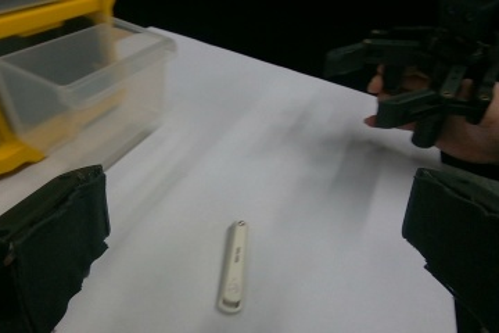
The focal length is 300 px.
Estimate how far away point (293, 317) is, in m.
0.204
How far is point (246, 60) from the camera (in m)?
0.498
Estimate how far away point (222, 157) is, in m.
0.315
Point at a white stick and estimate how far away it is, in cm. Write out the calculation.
Pixel: (234, 268)
Endpoints: (228, 314), (236, 221)
Span in pixels = sqrt((236 - 228)**2 + (314 - 221)**2) = 93 px
Real span ~ 7.0 cm
Distance = focal length * real span / span in pixels = 300 * 7.0 / 93 = 22.6 cm
